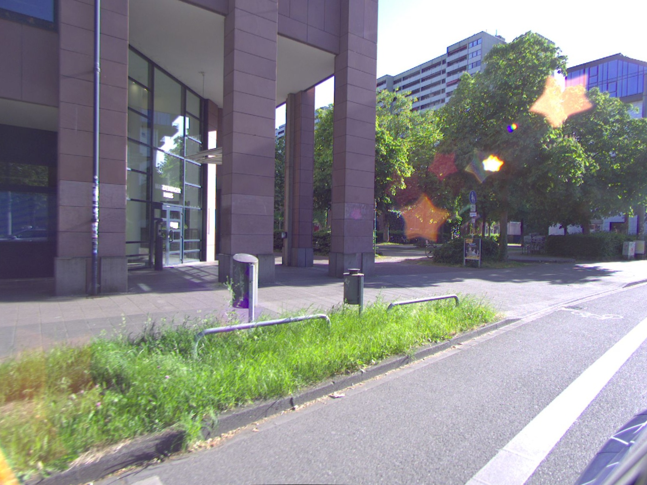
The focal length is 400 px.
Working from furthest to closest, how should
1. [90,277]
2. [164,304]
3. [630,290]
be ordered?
[630,290], [90,277], [164,304]

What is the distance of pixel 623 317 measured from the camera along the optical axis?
8.22 m

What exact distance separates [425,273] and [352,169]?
178 inches

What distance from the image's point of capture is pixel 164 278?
1052 centimetres

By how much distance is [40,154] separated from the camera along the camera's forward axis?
9901mm

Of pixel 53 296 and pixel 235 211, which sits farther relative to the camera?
pixel 235 211

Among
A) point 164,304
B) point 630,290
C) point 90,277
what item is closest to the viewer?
point 164,304

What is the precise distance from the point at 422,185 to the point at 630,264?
15.8 m

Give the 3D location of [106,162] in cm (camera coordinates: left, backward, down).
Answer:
(458, -821, -163)

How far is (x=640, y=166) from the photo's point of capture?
23440 mm

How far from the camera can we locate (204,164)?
16.8 meters

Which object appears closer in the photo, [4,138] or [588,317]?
[588,317]

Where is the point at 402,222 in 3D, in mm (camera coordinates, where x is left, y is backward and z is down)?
(-11911, -61627, -2859)

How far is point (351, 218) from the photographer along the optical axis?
12.4 meters

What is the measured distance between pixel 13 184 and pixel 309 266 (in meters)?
9.98

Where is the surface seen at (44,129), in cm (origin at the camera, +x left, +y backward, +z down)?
(721, -994, -282)

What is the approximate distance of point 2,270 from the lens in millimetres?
9485

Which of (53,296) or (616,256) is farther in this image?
(616,256)

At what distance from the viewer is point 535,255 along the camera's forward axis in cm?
2338

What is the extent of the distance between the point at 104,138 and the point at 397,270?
33.2 ft

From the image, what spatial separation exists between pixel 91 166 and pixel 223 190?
128 inches

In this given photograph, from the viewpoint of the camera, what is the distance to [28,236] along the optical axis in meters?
9.84

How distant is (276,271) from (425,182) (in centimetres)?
2286
